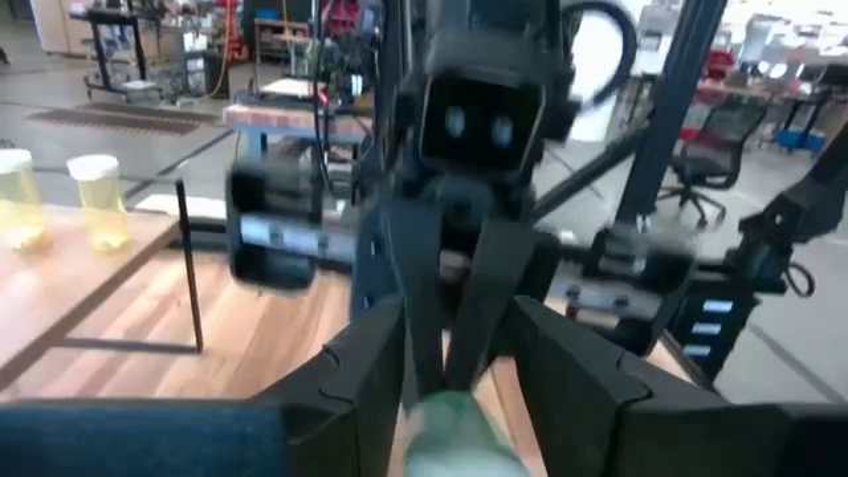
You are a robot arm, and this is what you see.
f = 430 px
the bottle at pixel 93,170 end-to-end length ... 7 centimetres.
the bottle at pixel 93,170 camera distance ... 28 centimetres.
